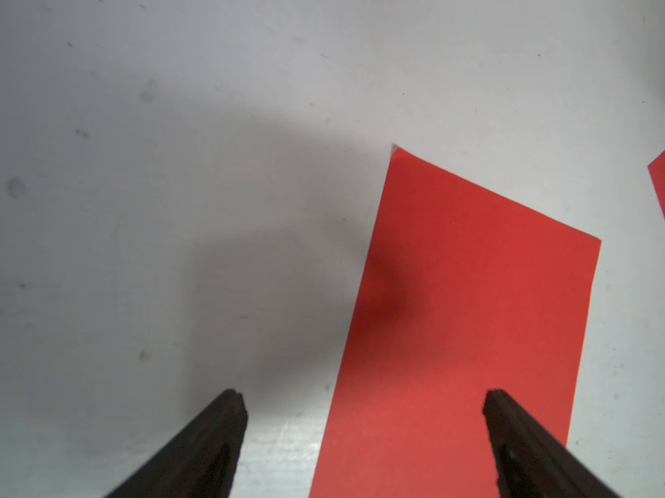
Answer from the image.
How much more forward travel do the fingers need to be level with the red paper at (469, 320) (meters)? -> 0.046
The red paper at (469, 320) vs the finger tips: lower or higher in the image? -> higher
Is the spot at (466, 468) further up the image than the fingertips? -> no
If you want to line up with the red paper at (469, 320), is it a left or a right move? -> right
